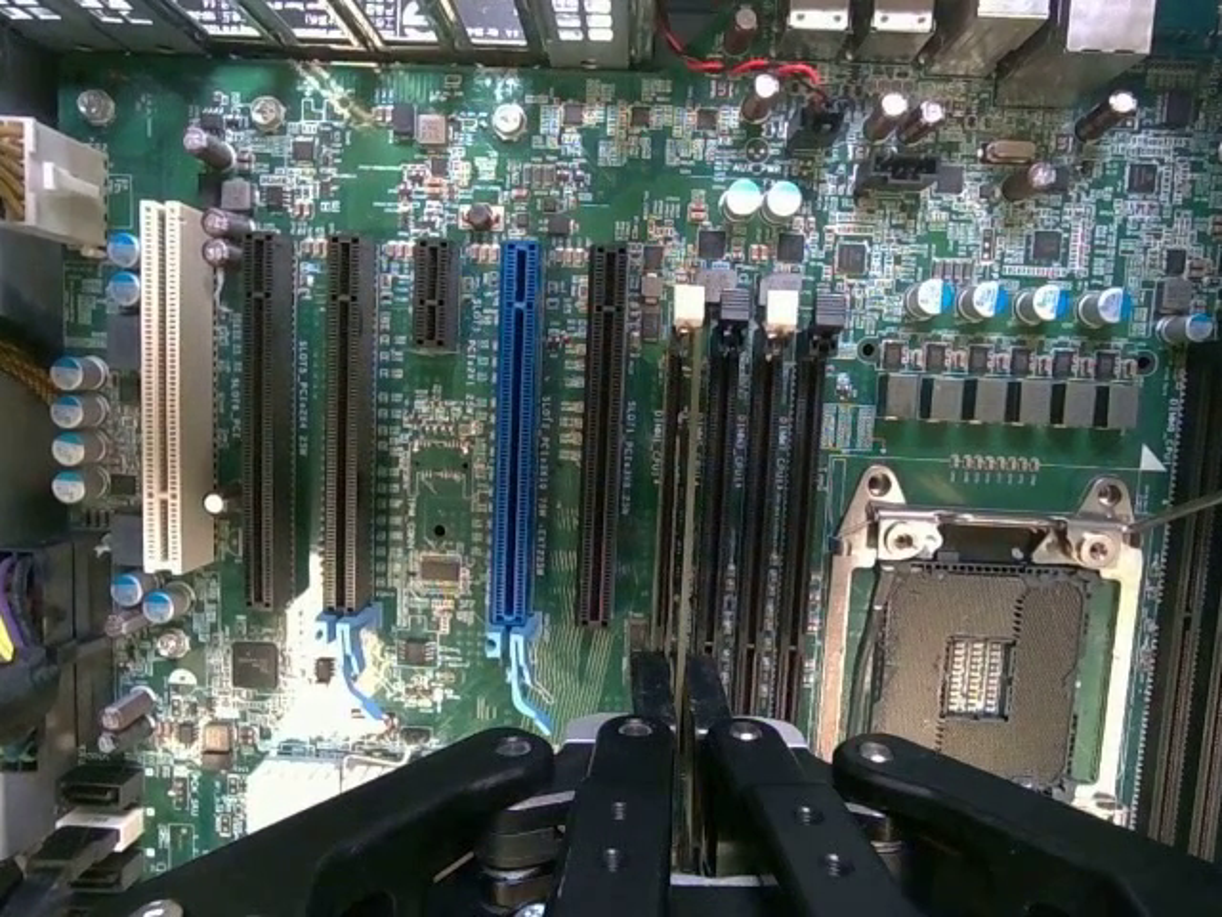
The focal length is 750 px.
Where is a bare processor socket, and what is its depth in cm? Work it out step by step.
Pixel: (978, 661)
Edge pixels: (827, 616), (1130, 649)
Size in the image = √((1130 − 827)² + (649 − 616)²) = 305 px
Real size ≈ 7.6 cm
Distance from the camera = focal length × real size / size in the image = 750 × 7.6 / 305 = 18.7 cm
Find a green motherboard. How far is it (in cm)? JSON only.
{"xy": [440, 476], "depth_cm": 18.5}
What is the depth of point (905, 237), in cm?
17.6
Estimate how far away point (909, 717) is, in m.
0.19
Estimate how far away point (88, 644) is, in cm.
17.7
